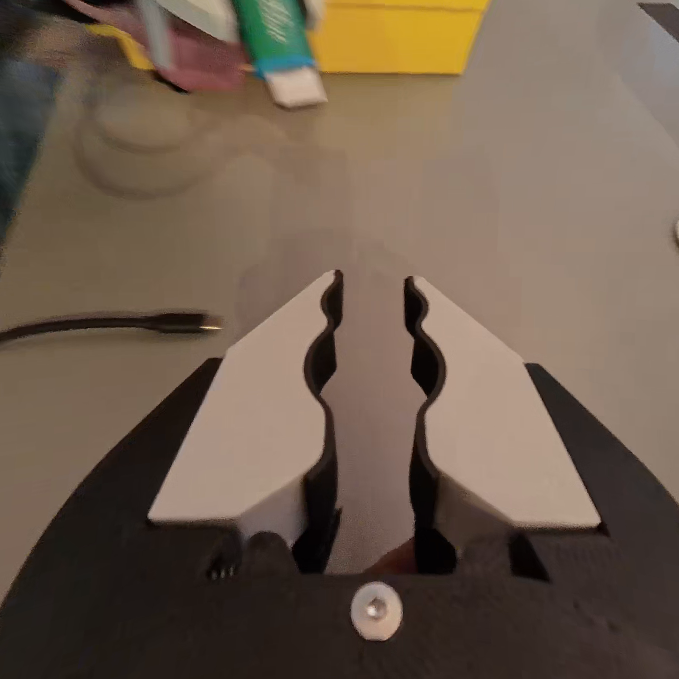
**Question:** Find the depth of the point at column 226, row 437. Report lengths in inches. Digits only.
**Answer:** 3.1

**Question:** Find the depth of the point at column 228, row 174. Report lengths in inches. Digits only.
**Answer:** 11.0

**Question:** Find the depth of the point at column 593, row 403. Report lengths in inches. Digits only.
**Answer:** 8.1

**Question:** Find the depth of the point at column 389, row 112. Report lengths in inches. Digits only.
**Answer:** 12.6

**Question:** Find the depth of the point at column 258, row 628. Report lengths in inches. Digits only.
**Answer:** 2.0

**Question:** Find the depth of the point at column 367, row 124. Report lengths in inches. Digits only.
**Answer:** 12.2

